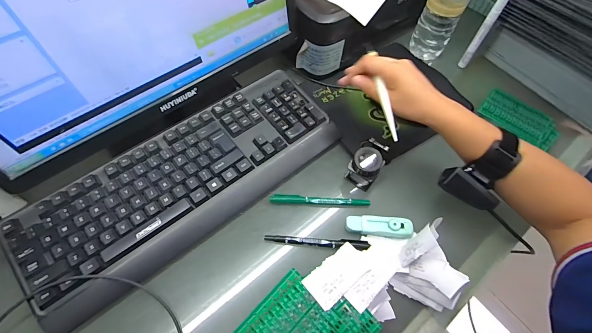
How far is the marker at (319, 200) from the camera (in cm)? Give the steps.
Edges: (269, 198), (370, 202)
Actual size parallel to the image plane ≈ 14.1 cm
Size in pixels = √((370 − 269)² + (202 − 198)²) = 101 px
Focal length ≈ 300 px
Distance = focal length × actual size / size in pixels = 300 × 14.1 / 101 = 41.9 cm
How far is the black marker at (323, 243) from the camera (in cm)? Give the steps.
Edges: (264, 239), (370, 245)
Actual size parallel to the image plane ≈ 13.8 cm
Size in pixels = √((370 − 264)² + (245 − 239)²) = 106 px
Distance = focal length × actual size / size in pixels = 300 × 13.8 / 106 = 39.1 cm
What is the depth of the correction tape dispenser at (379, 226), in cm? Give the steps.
Edges: (345, 223), (413, 229)
Actual size parallel to the image plane ≈ 9.1 cm
Size in pixels = √((413 − 345)² + (229 − 223)²) = 68 px
Distance = focal length × actual size / size in pixels = 300 × 9.1 / 68 = 40.1 cm
